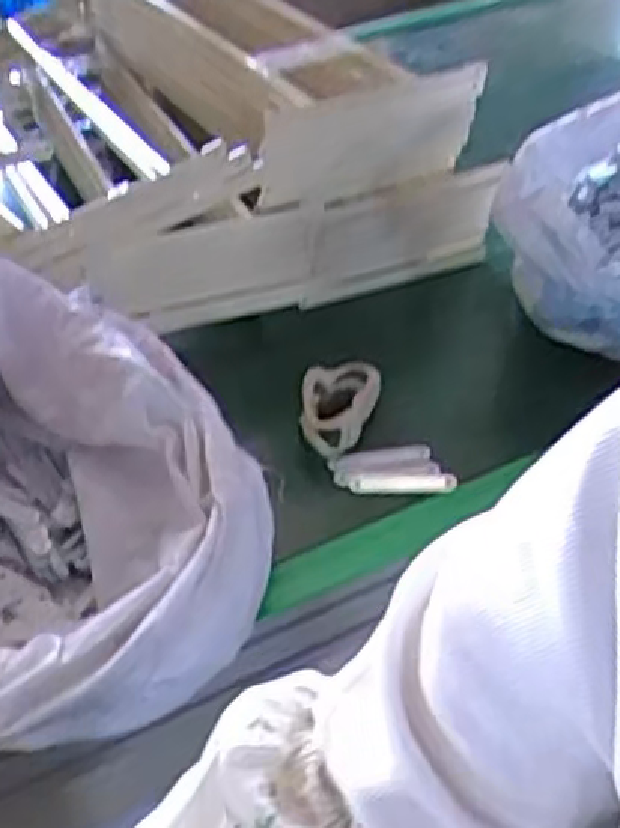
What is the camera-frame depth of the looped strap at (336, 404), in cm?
92.2
